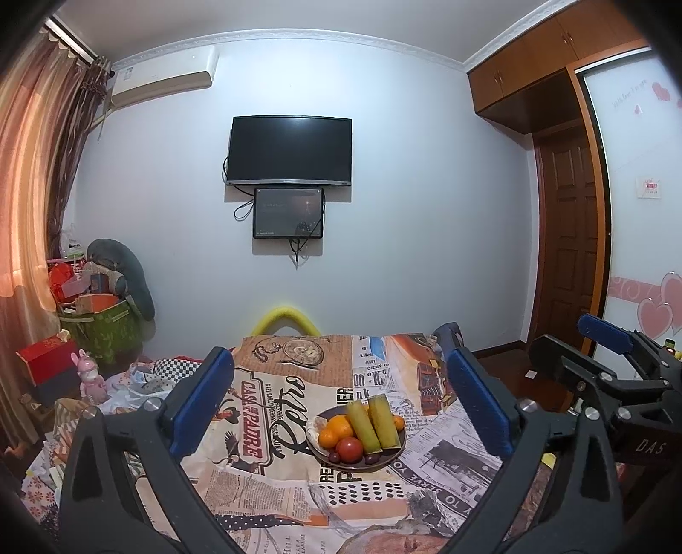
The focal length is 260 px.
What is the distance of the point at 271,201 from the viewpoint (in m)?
1.388

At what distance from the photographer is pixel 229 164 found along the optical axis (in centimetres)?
131.2

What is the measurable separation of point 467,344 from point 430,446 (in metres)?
1.724

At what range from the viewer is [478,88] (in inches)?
59.02

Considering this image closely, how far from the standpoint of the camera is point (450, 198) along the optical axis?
5.554 feet

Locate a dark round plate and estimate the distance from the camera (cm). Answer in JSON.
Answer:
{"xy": [385, 460], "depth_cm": 37.2}

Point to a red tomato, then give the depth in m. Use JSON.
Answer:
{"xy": [350, 449], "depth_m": 0.379}

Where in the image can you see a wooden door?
[571,238]

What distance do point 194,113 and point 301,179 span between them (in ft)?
2.963

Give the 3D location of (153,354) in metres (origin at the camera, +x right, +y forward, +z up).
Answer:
(-1.294, 1.402, -0.548)

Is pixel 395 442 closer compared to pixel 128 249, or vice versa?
pixel 395 442

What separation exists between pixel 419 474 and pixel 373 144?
5.526 feet

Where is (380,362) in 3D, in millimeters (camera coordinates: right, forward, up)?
(121, 777, -271)

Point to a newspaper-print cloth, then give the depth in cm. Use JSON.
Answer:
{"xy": [273, 426], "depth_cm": 47.1}

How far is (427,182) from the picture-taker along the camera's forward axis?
1643 millimetres

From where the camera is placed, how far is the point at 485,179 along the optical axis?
1739 millimetres

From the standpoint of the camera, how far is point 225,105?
1309 mm

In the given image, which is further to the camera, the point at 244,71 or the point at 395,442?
the point at 244,71

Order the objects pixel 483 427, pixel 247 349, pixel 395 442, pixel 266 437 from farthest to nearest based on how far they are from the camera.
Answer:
pixel 247 349 > pixel 266 437 > pixel 395 442 > pixel 483 427

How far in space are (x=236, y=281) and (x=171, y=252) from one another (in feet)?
1.533

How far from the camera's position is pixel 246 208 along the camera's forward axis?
1.438m
